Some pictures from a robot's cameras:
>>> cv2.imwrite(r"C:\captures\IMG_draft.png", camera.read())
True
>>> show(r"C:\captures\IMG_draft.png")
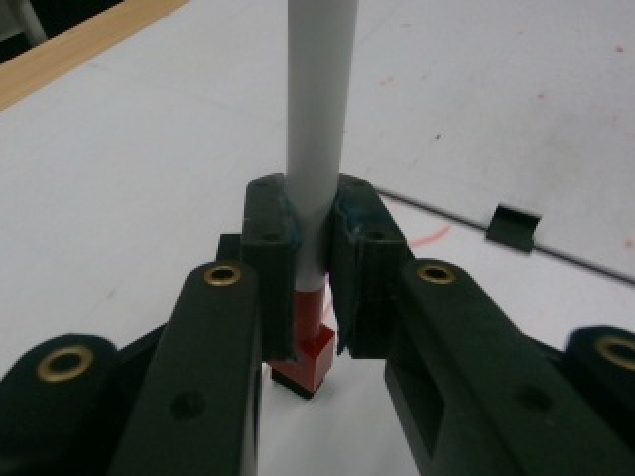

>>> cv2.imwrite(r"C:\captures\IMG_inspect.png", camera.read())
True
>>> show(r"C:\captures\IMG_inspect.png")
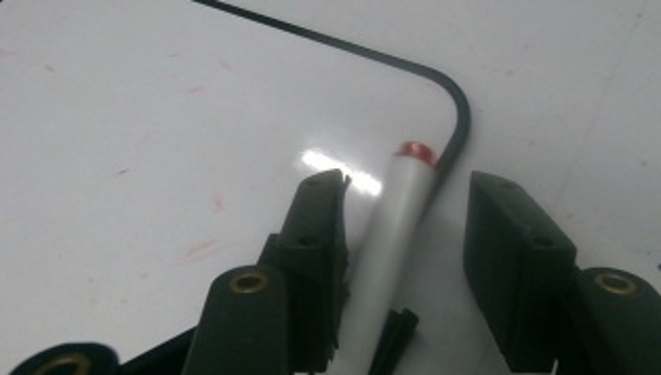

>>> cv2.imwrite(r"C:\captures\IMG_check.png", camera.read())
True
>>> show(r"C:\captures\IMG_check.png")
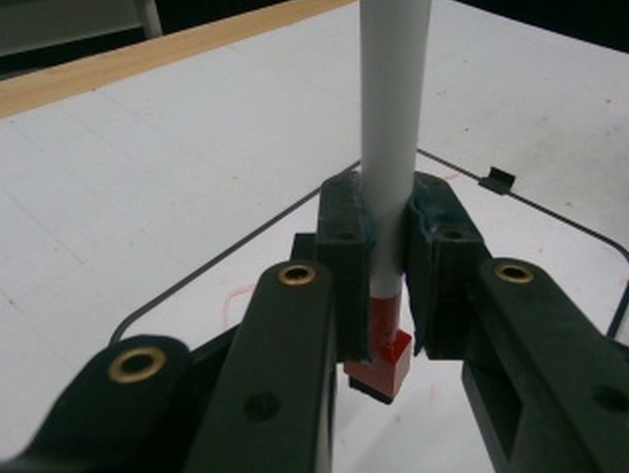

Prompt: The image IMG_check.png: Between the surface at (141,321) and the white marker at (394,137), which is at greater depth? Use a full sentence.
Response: As for the surface at (141,321) and the white marker at (394,137), the farther away is the surface at (141,321).

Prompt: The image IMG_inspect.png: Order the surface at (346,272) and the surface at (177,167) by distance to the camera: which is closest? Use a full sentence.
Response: Of the surface at (346,272) and the surface at (177,167), the lower depth value goes to the surface at (346,272).

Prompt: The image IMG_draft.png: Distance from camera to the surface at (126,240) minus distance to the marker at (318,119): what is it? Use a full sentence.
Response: Taking the marker at (318,119) as the reference, the surface at (126,240) is farther away by 0.088 metres.

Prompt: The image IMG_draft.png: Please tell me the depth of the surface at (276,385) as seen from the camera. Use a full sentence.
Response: The surface at (276,385) lies at roughly 0.128 metres from the camera.

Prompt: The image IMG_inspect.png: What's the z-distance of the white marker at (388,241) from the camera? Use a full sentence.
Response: The depth of the white marker at (388,241) is 0.096 metres.

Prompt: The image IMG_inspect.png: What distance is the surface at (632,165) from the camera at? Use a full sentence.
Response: Looking through the camera, the surface at (632,165) is about 0.109 metres away.

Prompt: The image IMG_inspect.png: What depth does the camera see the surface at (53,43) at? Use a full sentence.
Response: Looking through the camera, the surface at (53,43) is about 0.183 metres away.

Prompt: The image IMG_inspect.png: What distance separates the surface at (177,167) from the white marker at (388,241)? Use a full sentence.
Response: A straight line from the surface at (177,167) to the white marker at (388,241) would be 0.072 metres long.

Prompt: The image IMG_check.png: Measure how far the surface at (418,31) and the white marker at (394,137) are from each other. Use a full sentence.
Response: The estimated distance from the white marker at (394,137) to the surface at (418,31) is 0.021 metres.

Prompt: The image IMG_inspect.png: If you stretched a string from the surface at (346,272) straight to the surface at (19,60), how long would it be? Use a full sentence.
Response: The 3D distance between the surface at (346,272) and the surface at (19,60) comes to 0.161 metres.

